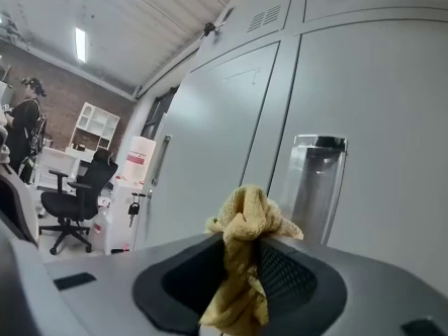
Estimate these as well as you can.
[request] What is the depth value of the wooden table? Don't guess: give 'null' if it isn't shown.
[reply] null
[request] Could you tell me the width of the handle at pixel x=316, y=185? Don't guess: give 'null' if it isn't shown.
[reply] Approx. 1.6 inches.
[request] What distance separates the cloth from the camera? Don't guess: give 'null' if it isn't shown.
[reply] Approx. 4.1 inches.
